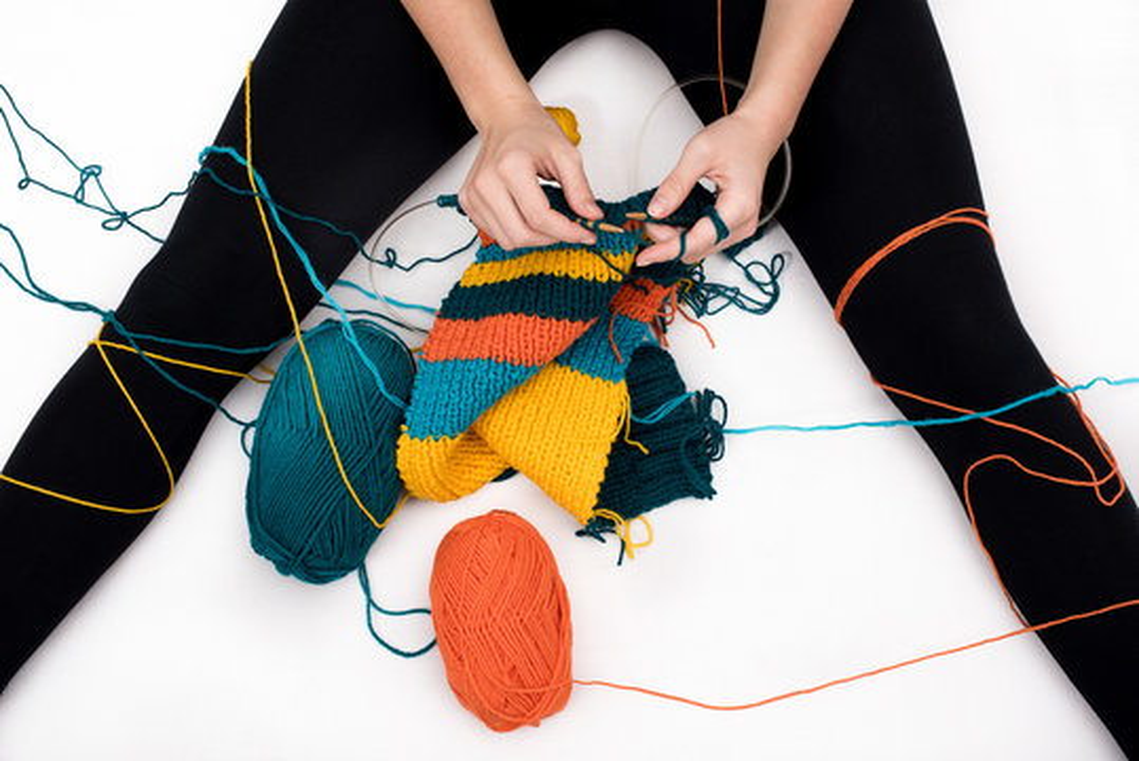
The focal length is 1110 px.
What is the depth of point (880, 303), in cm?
75.9
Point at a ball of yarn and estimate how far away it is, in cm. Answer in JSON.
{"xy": [307, 459], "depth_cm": 72.6}
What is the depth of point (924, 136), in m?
0.744
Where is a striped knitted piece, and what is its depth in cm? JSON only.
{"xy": [550, 375], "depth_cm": 77.2}
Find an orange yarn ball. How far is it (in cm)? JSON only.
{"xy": [501, 620], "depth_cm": 70.8}
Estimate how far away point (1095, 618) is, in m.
0.720
